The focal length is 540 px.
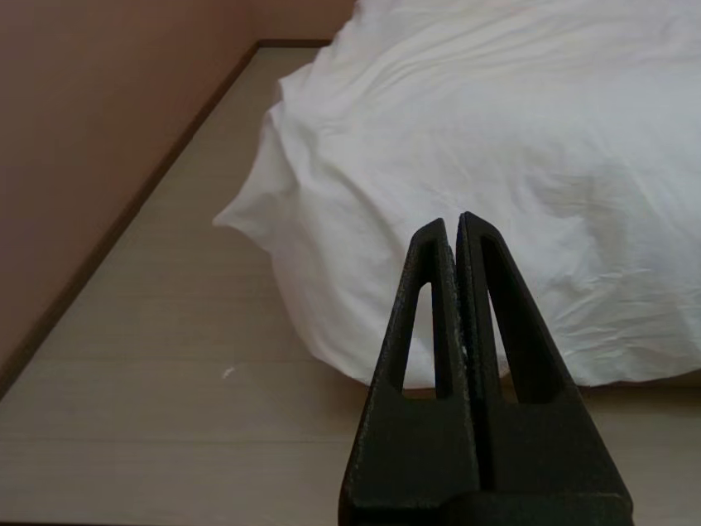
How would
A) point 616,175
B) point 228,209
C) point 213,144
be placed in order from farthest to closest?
point 213,144 > point 228,209 > point 616,175

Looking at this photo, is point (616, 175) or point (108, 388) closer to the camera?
point (616, 175)

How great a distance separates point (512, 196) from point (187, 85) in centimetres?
167.2

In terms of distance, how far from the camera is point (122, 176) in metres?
1.621

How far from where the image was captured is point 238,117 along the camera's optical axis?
2174 millimetres

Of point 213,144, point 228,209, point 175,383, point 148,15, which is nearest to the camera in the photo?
point 228,209

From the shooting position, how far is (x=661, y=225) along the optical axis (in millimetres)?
673

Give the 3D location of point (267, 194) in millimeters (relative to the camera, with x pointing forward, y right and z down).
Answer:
(790, -116, -99)

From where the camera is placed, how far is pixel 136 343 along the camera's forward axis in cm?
126.1

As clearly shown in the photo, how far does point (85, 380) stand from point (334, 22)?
2222 mm

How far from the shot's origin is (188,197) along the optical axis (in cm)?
174.6

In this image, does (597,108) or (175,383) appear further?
(175,383)

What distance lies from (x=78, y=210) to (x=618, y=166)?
1.276m

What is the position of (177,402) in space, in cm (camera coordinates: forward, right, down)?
(112.5, -34.3, 28.0)

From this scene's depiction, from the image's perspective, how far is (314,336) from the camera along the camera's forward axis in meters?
0.776

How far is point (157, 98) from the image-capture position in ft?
5.990

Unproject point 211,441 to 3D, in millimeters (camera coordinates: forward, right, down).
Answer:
(1044, -257, 335)

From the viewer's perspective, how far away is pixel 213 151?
1976 mm

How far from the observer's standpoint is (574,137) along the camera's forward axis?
69.0 centimetres

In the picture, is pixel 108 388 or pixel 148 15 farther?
pixel 148 15

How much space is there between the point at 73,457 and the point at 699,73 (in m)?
1.251

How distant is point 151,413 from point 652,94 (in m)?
1.045

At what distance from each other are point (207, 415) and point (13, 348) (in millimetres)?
461
